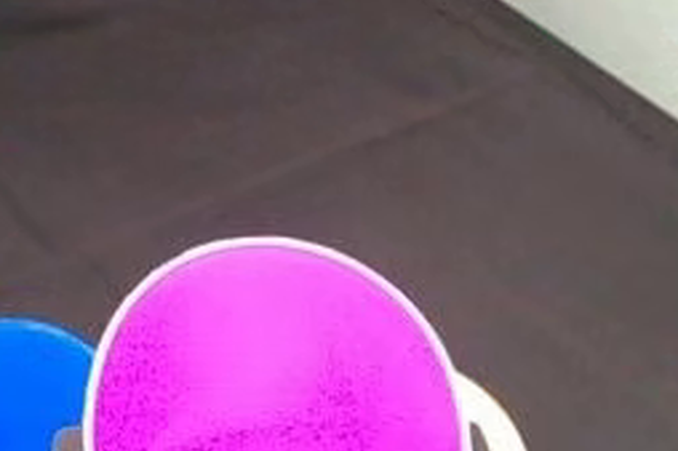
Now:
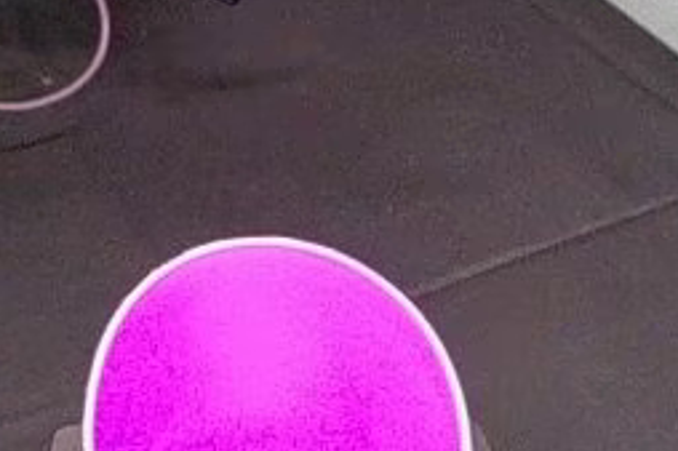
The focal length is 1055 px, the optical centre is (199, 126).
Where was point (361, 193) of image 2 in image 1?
[177, 112]
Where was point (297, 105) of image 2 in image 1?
[118, 40]
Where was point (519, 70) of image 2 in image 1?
[324, 0]
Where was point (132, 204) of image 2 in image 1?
out of view
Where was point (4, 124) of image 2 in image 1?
out of view
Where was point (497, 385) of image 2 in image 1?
hidden
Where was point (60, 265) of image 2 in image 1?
out of view
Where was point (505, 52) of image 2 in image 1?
out of view
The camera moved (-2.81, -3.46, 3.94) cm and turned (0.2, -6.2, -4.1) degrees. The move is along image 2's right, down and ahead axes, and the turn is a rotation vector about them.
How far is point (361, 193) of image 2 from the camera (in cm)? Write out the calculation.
Match in image 1: (177, 112)
Lens distortion: small
Without the rotation = (177, 112) rotated by (-0.2, 6.2, 4.1) degrees = (292, 118)
Disparity in y = 118 - 193 = -75 px
Pixels from centre = 118 - 126 = -8 px
Depth = (focal length * move down - pixels from centre * move ahead) / disparity = (1055 * (-3.46) - (-8) * 3.94) / (-75) = (-3650.3 - (-31.52)) / (-75) = -3618.78 / (-75) = 48.3 cm
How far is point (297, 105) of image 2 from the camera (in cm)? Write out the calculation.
Match in image 1: (118, 40)
Lens distortion: small
Without the rotation = (118, 40) rotated by (-0.2, 6.2, 4.1) degrees = (238, 42)
Disparity in y = 42 - 105 = -63 px
Pixels from centre = 42 - 126 = -84 px
Depth = (focal length * move down - pixels from centre * move ahead) / disparity = (1055 * (-3.46) - (-84) * 3.94) / (-63) = (-3650.3 - (-330.96)) / (-63) = -3319.34 / (-63) = 52.7 cm
